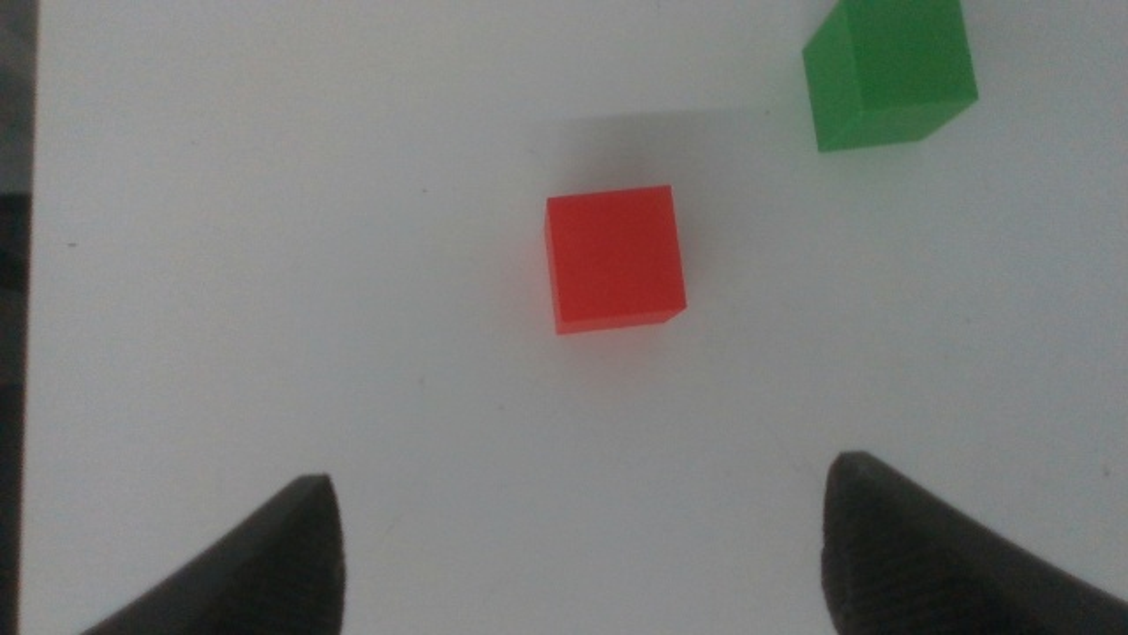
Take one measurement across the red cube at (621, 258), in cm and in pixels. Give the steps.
True span ≈ 4.9 cm
Opposite edges: (550, 266), (678, 252)
Span in pixels = √((678 − 550)² + (266 − 252)²) = 129 px
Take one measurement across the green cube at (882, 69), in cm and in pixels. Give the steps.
True span ≈ 6.9 cm
Opposite edges: (806, 80), (972, 58)
Span in pixels = √((972 − 806)² + (80 − 58)²) = 167 px
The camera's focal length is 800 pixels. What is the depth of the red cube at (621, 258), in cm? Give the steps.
Depth = focal length × true span ÷ span in pixels = 800 × 4.9 ÷ 129 = 30.4 cm
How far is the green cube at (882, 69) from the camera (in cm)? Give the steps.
Depth = focal length × true span ÷ span in pixels = 800 × 6.9 ÷ 167 = 33.1 cm
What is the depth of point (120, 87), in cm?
36.5
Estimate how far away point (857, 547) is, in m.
0.106
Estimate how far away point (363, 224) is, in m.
0.359
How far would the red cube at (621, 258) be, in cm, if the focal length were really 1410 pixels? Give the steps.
Depth = focal length × true span ÷ span in pixels = 1410 × 4.9 ÷ 129 = 53.6 cm
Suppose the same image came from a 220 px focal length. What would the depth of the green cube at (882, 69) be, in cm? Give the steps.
Depth = focal length × true span ÷ span in pixels = 220 × 6.9 ÷ 167 = 9.1 cm
